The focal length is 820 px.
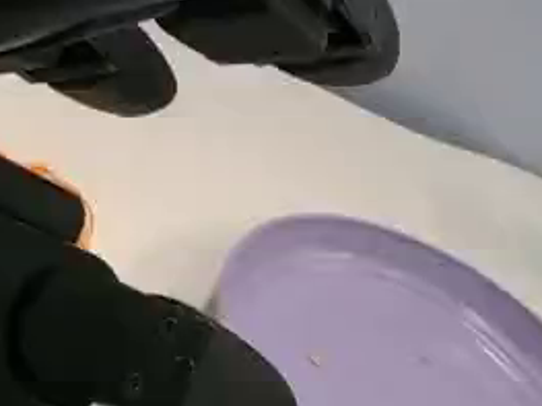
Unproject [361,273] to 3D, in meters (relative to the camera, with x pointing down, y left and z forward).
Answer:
(0.034, -0.044, 0.400)

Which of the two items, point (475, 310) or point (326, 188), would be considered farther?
point (326, 188)

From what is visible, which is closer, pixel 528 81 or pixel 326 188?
pixel 326 188

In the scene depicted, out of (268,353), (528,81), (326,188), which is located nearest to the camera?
(268,353)

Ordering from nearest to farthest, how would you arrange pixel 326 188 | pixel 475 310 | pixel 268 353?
1. pixel 268 353
2. pixel 475 310
3. pixel 326 188

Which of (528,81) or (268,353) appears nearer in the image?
(268,353)

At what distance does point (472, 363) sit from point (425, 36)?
28.4 centimetres

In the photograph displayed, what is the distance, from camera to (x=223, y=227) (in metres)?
0.406

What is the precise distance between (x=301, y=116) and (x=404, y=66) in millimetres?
109

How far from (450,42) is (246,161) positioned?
8.42 inches

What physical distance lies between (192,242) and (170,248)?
15 mm

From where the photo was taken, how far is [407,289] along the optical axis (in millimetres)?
407

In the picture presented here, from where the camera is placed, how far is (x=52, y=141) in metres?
0.397

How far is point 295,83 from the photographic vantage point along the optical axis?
58.4 centimetres

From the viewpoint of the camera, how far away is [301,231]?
1.252 feet

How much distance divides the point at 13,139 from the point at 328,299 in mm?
167

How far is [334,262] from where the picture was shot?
1.291 ft

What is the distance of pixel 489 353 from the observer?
1.312 feet

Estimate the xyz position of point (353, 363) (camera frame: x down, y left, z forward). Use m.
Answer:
(0.069, -0.035, 0.351)

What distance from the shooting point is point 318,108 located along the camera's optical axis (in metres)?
0.570

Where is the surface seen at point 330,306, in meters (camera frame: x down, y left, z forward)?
(0.047, -0.027, 0.373)

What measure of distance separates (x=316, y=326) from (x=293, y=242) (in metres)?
0.043

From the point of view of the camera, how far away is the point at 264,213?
1.424ft
